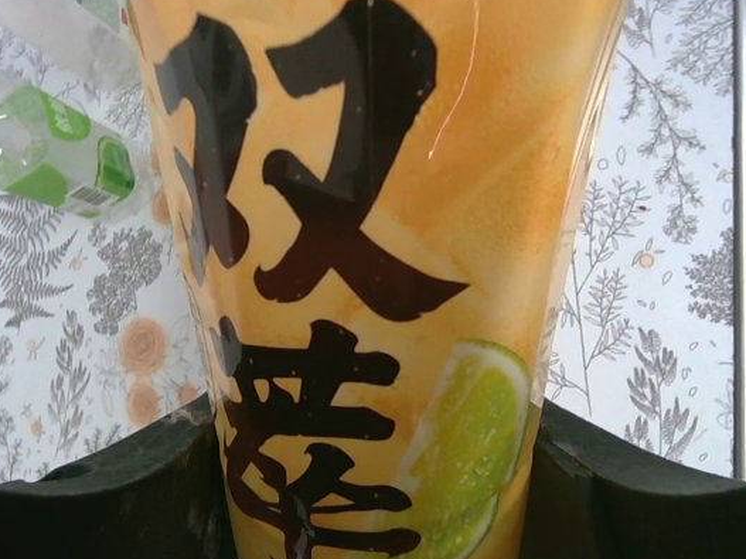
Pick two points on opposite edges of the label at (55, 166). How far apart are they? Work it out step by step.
Physical size ~ 6.4 cm
Edge pixels: (40, 201), (79, 112)
Apparent size = sqrt((79 - 40)**2 + (201 - 112)**2) = 97 px
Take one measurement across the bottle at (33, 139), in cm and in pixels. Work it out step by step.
Physical size ~ 6.5 cm
Edge pixels: (4, 191), (56, 100)
Apparent size = sqrt((56 - 4)**2 + (191 - 100)**2) = 105 px
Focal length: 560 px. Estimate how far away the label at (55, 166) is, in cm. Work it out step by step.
Depth = focal length * physical size / apparent size = 560 * 6.4 / 97 = 36.9 cm
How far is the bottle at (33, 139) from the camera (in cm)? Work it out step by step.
Depth = focal length * physical size / apparent size = 560 * 6.5 / 105 = 34.7 cm
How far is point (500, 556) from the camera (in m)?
0.098
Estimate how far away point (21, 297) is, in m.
0.441
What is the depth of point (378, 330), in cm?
7.2
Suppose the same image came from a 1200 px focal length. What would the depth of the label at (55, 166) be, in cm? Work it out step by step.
Depth = focal length * physical size / apparent size = 1200 * 6.4 / 97 = 79.2 cm
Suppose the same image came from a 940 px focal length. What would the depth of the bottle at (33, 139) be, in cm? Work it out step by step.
Depth = focal length * physical size / apparent size = 940 * 6.5 / 105 = 58.2 cm
